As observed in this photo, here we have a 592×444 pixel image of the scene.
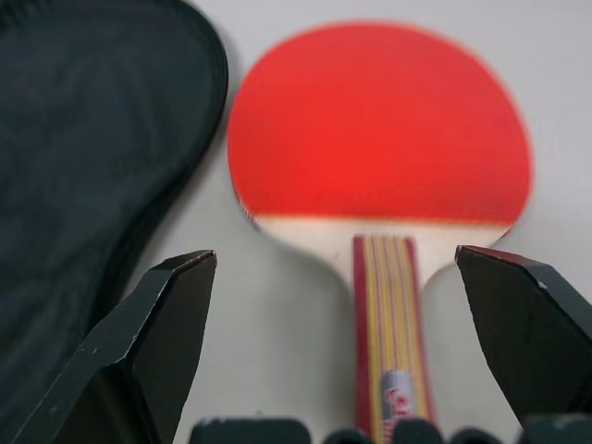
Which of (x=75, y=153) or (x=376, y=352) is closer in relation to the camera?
(x=376, y=352)

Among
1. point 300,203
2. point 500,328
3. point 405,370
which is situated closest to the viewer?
point 500,328

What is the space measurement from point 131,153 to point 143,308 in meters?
0.137

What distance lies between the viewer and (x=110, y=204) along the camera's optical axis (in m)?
0.168

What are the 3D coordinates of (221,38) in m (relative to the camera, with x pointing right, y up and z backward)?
(-0.044, 0.114, -0.227)

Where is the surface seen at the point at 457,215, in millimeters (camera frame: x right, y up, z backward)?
(72, 2, -159)

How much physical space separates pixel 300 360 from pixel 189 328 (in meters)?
0.074

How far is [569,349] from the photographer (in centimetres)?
6.2

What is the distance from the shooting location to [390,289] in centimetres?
13.6

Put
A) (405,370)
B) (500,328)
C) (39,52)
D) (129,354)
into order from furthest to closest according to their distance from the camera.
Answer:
1. (39,52)
2. (405,370)
3. (500,328)
4. (129,354)

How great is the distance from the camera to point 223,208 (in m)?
0.174

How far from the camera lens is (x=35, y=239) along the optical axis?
6.40 inches

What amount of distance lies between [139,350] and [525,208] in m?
0.181

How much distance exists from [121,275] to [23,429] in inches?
4.40

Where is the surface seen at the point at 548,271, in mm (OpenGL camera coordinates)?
(52, -10, -74)

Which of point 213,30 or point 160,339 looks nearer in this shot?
point 160,339

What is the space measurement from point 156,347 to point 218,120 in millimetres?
151

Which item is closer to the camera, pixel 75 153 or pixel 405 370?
pixel 405 370

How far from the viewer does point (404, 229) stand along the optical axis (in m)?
0.157

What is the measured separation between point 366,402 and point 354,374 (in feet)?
0.070

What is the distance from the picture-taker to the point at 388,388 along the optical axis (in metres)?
0.119

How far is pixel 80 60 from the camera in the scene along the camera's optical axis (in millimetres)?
214

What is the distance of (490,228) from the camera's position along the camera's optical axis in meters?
0.156
